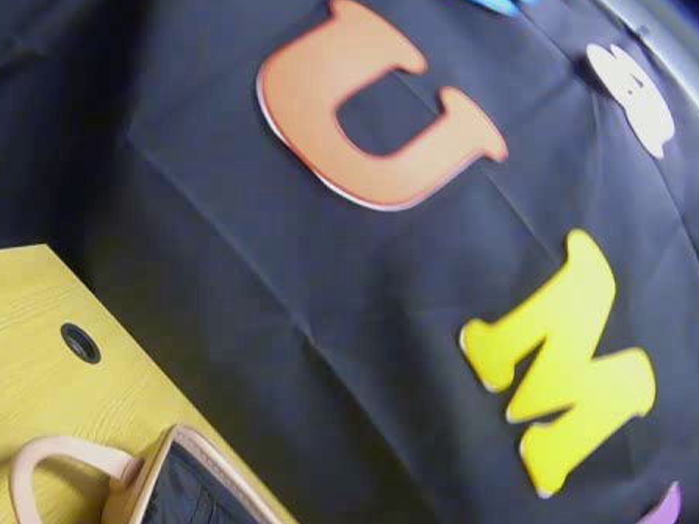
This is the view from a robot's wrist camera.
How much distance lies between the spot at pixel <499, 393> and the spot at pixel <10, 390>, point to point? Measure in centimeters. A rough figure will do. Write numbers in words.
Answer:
sixty centimetres
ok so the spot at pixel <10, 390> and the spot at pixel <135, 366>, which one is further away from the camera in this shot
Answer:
the spot at pixel <135, 366>
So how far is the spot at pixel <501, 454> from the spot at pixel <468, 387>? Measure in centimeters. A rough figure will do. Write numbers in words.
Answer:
fourteen centimetres
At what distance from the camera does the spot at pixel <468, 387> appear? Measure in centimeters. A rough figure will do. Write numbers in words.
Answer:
sixty-five centimetres
